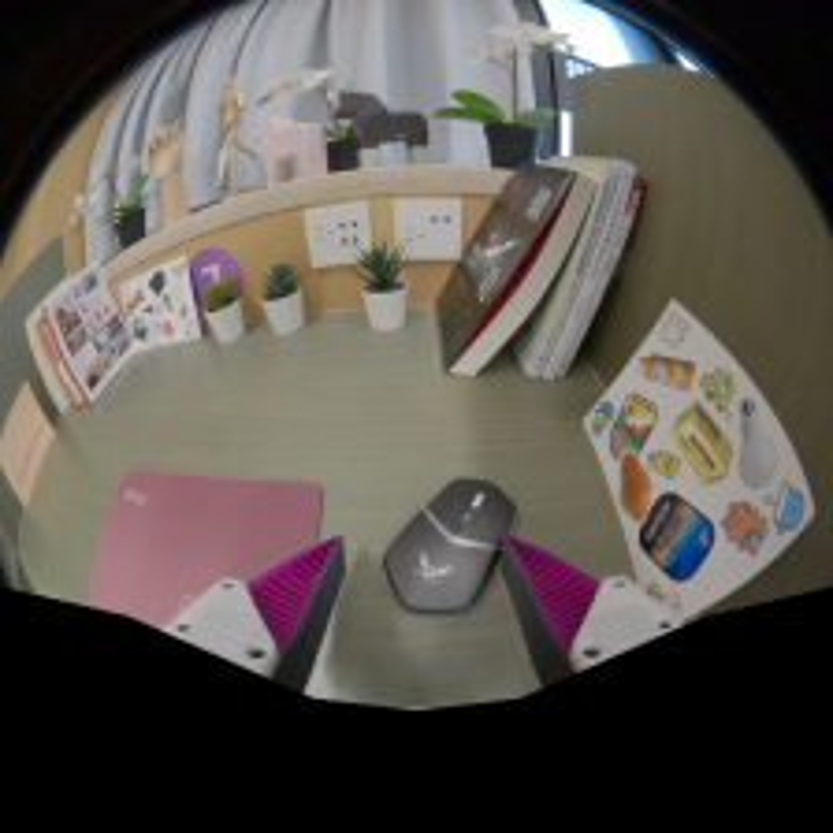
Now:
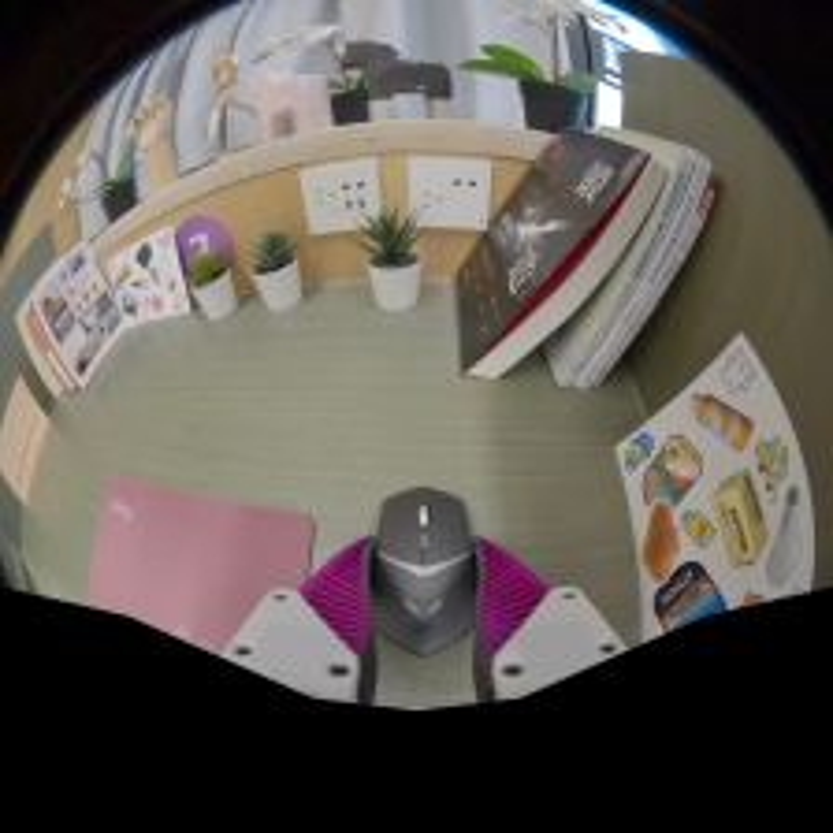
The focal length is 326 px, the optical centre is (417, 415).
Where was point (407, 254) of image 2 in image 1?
[395, 282]
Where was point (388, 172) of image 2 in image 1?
[378, 213]
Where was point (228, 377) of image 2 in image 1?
[242, 386]
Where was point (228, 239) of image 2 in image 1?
[238, 271]
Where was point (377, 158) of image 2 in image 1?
[368, 200]
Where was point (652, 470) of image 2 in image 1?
[616, 429]
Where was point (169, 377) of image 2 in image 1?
[183, 389]
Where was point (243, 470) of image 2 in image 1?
[258, 454]
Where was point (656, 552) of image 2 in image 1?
[631, 495]
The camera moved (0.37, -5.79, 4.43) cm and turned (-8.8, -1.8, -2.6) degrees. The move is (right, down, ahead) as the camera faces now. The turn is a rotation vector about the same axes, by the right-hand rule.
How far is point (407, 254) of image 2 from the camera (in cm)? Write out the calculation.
In image 1: (395, 282)
Lens distortion: too large to triangulate
Depth ≈ 32.6 cm
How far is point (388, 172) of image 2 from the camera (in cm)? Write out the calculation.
In image 1: (378, 213)
Lens distortion: too large to triangulate
Depth ≈ 27.9 cm
